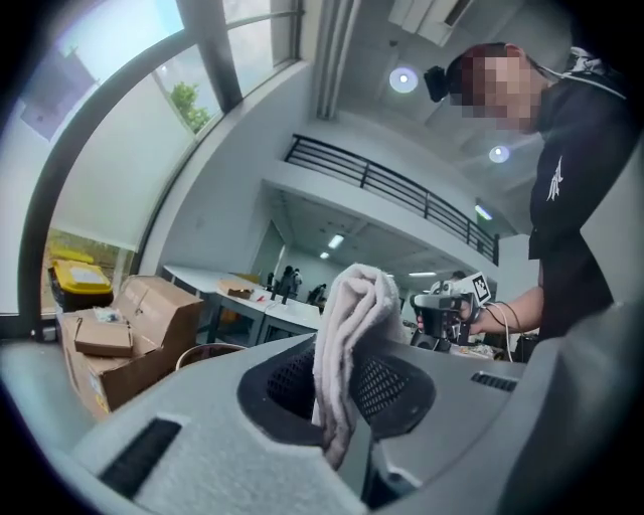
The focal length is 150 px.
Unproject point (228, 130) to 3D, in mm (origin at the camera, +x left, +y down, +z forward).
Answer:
(1032, -1351, 1149)

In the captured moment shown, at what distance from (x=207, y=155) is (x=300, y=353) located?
6.106ft

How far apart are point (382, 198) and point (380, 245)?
1.763m

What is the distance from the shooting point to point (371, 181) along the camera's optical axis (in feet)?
9.321

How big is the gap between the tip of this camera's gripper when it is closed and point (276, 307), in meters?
1.152

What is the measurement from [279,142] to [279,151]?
0.187 metres

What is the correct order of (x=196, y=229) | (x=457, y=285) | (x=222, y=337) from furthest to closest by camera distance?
(x=196, y=229) > (x=222, y=337) > (x=457, y=285)

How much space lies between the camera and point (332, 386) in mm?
72

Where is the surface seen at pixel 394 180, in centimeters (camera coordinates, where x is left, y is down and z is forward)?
(-144.9, -168.0, 290.8)

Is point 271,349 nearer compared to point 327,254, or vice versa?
point 271,349

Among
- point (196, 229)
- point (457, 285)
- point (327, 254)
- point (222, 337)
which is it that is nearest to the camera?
point (457, 285)

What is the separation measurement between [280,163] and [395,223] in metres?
2.348

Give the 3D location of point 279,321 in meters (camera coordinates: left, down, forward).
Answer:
(0.346, 0.452, 1.024)

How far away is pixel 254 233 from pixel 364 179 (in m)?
2.460

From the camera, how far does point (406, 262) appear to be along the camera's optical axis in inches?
177.61

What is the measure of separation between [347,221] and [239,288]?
9.786 feet

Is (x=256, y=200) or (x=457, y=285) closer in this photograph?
(x=457, y=285)

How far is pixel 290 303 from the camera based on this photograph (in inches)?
57.95

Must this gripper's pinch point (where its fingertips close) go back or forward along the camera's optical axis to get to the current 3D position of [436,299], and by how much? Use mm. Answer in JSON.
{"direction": "forward", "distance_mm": 145}

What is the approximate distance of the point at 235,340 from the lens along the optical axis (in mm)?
968

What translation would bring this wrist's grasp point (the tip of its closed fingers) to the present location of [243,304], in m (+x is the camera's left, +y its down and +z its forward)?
(0.614, 0.276, 0.882)

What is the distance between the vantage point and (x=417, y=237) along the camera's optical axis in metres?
2.647

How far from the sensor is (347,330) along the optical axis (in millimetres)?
76

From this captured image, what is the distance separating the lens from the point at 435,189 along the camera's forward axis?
10.028 ft

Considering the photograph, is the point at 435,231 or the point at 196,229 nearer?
the point at 196,229

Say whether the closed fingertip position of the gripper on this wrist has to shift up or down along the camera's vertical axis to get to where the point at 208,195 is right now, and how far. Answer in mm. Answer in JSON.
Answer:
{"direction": "up", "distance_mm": 725}

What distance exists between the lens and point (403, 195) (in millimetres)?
2924
